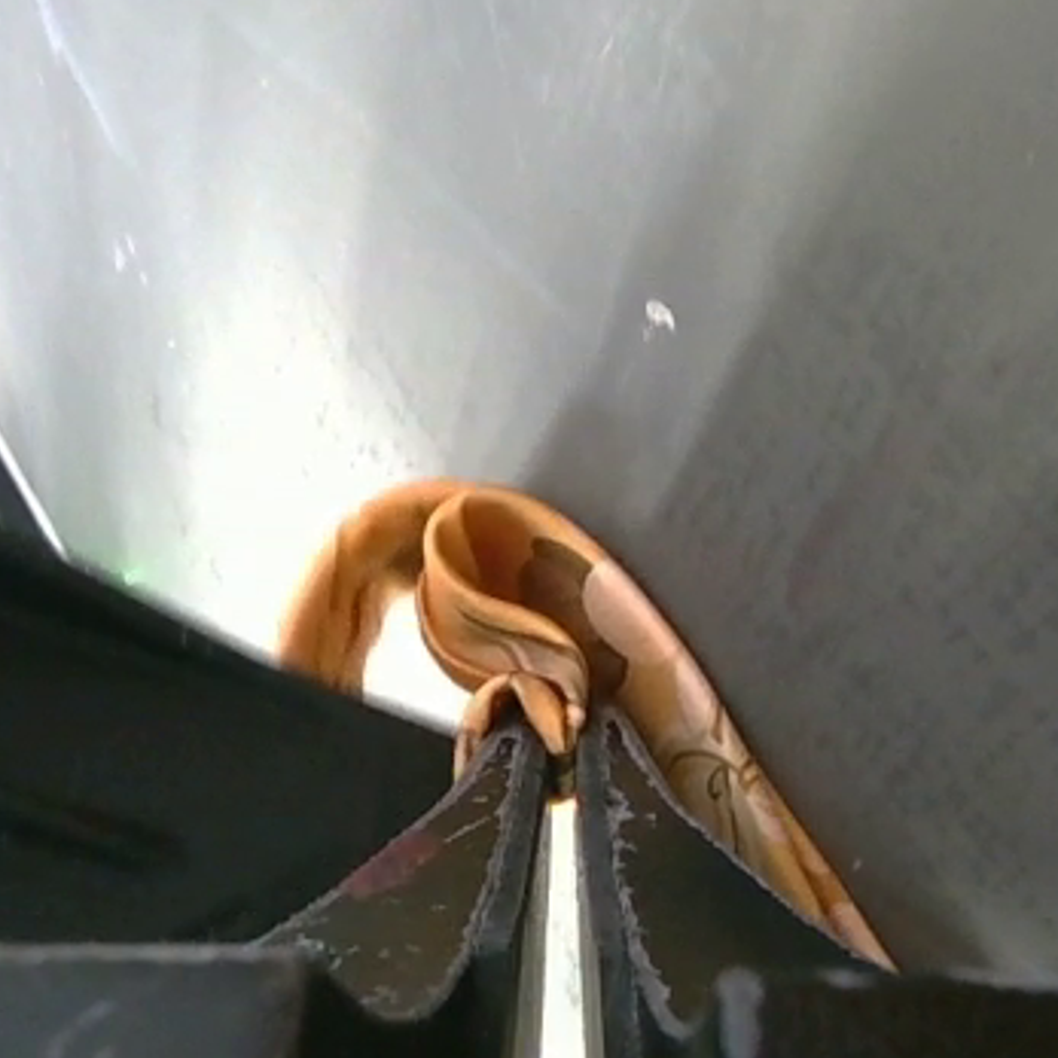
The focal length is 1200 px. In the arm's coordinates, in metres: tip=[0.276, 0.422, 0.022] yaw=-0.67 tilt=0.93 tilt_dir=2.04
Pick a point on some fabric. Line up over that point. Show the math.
Fabric: at (532, 617)
Going straight down, the gripper lands at: (608, 700)
Error right in the picture ≈ -0.005 m
Error up in the picture ≈ 0.014 m
Picture right, in the arm's axes = (cos(yaw), sin(yaw)) = (cos(-0.67), sin(-0.67)) = (0.784, -0.621)
Picture up, in the arm's axes = (-sin(yaw), cos(yaw)) = (0.621, 0.784)
Move = error right * picture right + error up * picture up = -0.005 * (0.784, -0.621) + 0.014 * (0.621, 0.784) = (0.005, 0.014) m
Target = tip + move = (0.276, 0.422) + (0.005, 0.014) = (0.281, 0.436) m
Length of the move = sqrt(0.005^2 + 0.014^2) = 0.015 m
Lined up before the move (within 0.02 m)? 0.015 < 0.02, so yes
